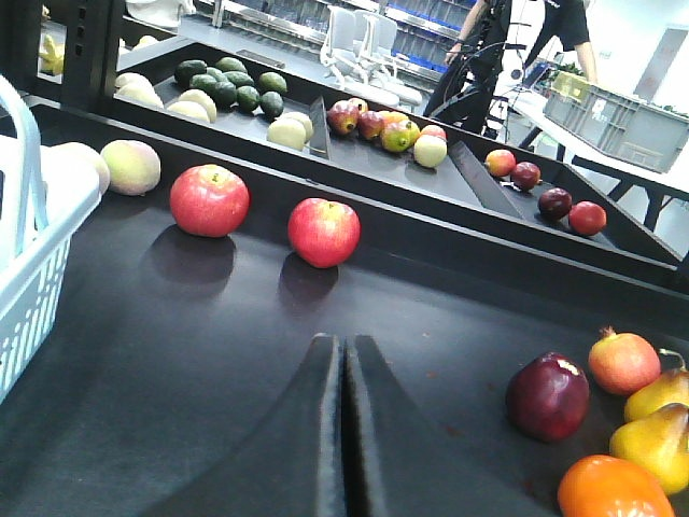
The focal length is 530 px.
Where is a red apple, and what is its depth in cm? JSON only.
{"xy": [209, 196], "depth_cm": 66.1}
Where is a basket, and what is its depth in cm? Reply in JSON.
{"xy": [70, 189], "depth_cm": 39.3}
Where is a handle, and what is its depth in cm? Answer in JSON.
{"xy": [23, 183], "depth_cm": 28.7}
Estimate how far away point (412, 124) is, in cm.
144.0
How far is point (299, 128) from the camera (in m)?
1.037
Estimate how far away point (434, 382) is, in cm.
58.7
